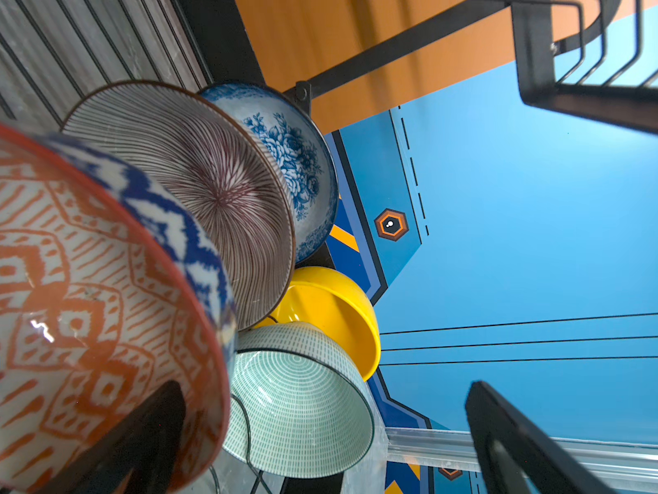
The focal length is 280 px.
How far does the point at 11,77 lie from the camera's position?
0.430 ft

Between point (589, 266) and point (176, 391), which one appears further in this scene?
point (589, 266)

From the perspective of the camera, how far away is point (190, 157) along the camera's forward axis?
15.3 cm

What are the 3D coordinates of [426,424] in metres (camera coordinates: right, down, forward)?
(0.198, 0.337, 0.572)

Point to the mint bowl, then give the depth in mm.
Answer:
[299, 419], 215 mm

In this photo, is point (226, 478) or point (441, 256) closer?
point (226, 478)

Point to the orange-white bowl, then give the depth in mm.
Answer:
[52,299], 99 mm

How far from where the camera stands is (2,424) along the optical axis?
9.8 cm

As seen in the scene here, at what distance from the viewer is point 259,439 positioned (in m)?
0.206

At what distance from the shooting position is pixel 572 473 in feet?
0.199

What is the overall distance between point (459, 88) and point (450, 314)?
0.295 metres

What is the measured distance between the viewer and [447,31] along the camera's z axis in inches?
6.57

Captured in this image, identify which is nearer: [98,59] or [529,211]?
[98,59]

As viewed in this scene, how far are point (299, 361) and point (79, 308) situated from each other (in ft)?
0.481

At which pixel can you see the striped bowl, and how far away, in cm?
(209, 192), 16.7 cm

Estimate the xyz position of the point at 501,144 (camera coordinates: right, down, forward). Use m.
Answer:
(0.191, -0.107, 0.303)

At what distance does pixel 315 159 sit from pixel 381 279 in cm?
27.0

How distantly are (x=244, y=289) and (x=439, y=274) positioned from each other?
12.59 inches

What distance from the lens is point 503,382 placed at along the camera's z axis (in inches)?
18.25

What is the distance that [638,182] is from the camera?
0.287m
